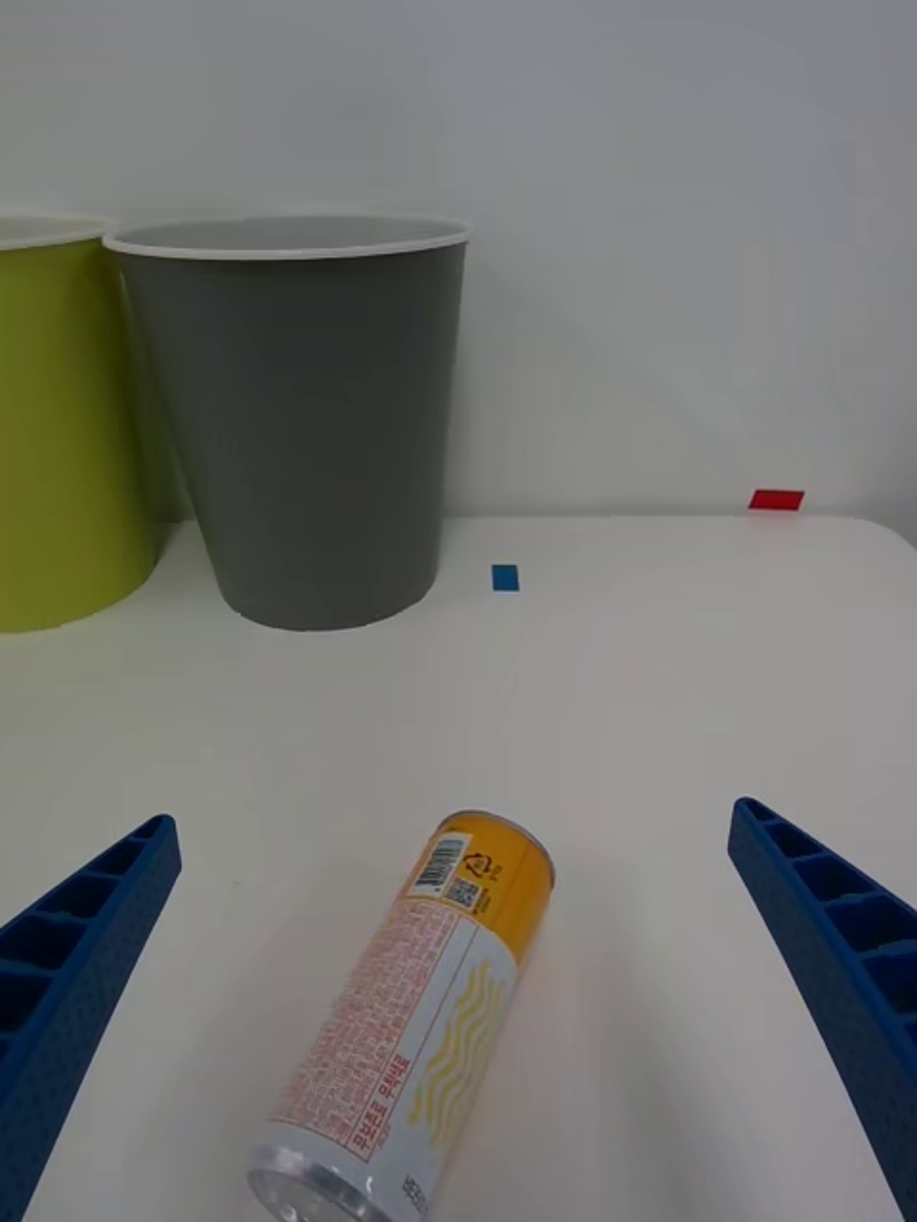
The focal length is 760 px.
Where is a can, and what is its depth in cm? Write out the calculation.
Pixel: (411, 1032)
Edges: (338, 999), (489, 1059)
Apparent size = √((489 − 338)² + (1059 − 999)²) = 162 px
Physical size ≈ 5.2 cm
Distance = focal length × physical size / apparent size = 760 × 5.2 / 162 = 24.4 cm
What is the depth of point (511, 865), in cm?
27.7
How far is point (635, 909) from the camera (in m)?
0.317
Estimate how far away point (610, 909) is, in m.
0.318
